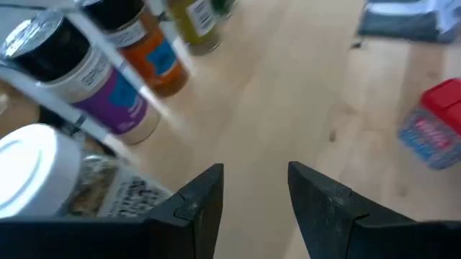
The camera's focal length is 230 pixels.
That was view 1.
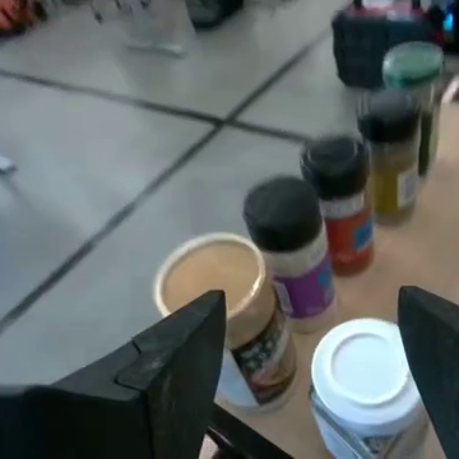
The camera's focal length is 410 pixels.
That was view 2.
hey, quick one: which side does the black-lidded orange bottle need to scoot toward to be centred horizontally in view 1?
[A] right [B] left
[A] right

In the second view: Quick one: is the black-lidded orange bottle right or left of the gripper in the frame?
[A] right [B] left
[A] right

